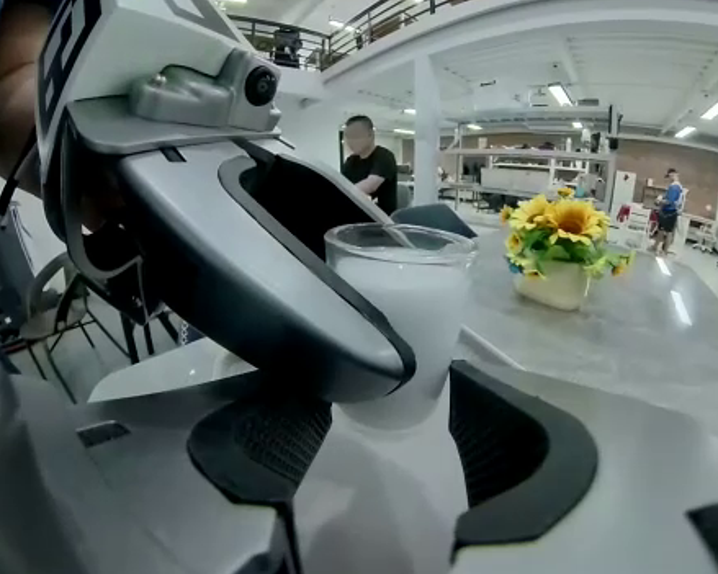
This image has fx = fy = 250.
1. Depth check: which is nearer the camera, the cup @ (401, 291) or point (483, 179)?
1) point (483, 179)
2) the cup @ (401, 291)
2
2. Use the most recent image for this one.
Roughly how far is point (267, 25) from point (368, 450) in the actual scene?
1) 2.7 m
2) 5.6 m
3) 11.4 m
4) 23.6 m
2
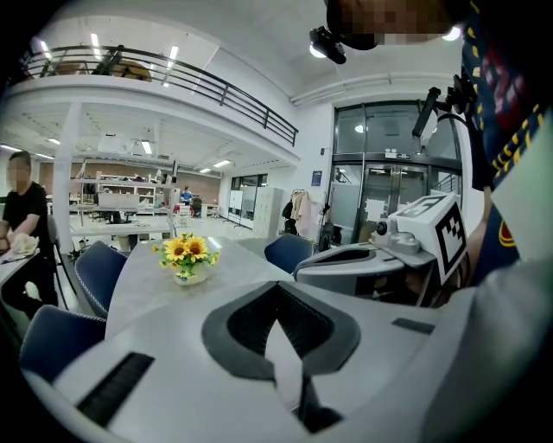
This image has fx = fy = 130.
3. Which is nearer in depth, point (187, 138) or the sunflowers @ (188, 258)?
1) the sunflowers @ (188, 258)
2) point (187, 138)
1
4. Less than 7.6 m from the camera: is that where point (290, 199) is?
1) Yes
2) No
1
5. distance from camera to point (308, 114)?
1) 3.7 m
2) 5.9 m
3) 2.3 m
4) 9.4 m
1
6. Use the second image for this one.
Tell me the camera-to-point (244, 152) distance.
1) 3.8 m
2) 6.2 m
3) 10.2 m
1
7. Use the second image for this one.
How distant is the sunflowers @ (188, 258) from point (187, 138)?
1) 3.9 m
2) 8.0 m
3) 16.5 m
1
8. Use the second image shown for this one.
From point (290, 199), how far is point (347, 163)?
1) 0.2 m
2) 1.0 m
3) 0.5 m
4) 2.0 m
4
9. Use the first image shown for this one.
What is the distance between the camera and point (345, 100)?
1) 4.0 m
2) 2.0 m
1
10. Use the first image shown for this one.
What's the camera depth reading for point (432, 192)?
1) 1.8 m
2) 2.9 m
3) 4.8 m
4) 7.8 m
2
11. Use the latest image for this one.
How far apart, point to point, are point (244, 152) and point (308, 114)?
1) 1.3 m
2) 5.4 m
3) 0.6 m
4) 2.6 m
4
